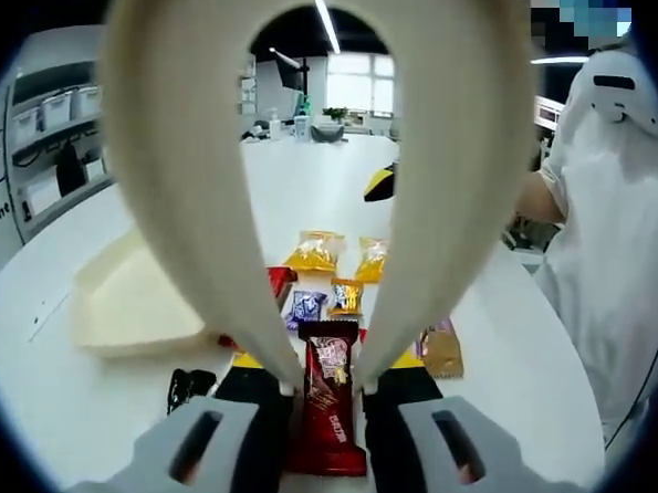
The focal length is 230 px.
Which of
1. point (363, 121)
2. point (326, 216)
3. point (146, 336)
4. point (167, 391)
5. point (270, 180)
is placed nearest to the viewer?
point (167, 391)

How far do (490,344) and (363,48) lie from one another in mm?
5552

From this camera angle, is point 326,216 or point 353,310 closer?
point 353,310

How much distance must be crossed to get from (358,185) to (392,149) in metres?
0.626

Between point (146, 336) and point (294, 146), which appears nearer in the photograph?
point (146, 336)

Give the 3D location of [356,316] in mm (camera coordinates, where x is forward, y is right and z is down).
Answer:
(168, 21, 52)

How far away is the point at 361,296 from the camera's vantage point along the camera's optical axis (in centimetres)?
18.9

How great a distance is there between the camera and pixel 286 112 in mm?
3812

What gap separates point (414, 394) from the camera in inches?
2.44

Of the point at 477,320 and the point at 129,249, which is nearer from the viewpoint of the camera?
the point at 477,320

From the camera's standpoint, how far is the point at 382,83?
157.14 inches

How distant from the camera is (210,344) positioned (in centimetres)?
13.5

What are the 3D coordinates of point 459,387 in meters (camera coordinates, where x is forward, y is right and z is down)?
(0.115, 0.086, 0.092)

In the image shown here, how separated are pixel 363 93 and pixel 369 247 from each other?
16.610 feet

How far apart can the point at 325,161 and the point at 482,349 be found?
0.624 metres

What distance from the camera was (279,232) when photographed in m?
0.284

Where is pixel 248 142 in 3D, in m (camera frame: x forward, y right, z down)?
(1.139, -0.443, -0.573)

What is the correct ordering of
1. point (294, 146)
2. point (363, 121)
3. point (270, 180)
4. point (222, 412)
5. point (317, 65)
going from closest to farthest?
point (222, 412) < point (270, 180) < point (294, 146) < point (363, 121) < point (317, 65)

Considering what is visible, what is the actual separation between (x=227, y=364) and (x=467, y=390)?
0.520ft

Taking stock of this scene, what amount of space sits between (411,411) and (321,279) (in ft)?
0.512

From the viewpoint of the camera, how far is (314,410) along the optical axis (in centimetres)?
8.9

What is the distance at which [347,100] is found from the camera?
4144 mm

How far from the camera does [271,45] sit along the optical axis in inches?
132.99
